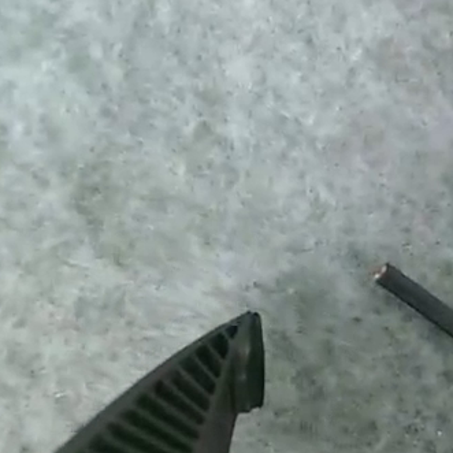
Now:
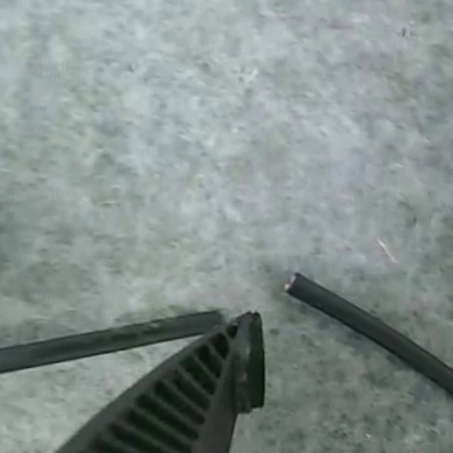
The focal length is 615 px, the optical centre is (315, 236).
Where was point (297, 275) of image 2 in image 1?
[388, 265]
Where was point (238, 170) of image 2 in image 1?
[335, 151]
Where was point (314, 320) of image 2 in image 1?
[398, 313]
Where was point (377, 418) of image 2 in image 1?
[449, 416]
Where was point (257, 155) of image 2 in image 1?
[355, 138]
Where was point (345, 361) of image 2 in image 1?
[424, 357]
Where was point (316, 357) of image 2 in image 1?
[396, 350]
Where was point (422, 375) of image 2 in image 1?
out of view
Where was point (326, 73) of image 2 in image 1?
[431, 58]
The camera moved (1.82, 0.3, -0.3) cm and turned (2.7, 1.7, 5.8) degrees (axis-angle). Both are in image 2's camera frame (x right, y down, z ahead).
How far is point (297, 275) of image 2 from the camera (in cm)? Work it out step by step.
Same point in image 1: (388, 265)
Lens distortion: small
Without the rotation = (388, 265) rotated by (-2.7, -1.7, -5.8) degrees = (374, 287)
Shift in x = 374 − 297 = 77 px
Pixels from centre = 374 − 315 = 59 px
Depth = (focal length × move right − pixels from centre × move ahead) ÷ shift = (615 × 1.82 − 59 × (-0.3)) ÷ 77 = (1119.3 − (-17.7)) ÷ 77 = 1137 ÷ 77 = 14.8 cm
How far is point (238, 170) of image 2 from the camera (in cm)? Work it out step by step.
Same point in image 1: (335, 151)
Lens distortion: small
Without the rotation = (335, 151) rotated by (-2.7, -1.7, -5.8) degrees = (310, 180)
Shift in x = 310 − 238 = 72 px
Pixels from centre = 310 − 315 = -5 px
Depth = (focal length × move right − pixels from centre × move ahead) ÷ shift = (615 × 1.82 − (-5) × (-0.3)) ÷ 72 = (1119.3 − 1.5) ÷ 72 = 1117.8 ÷ 72 = 15.5 cm
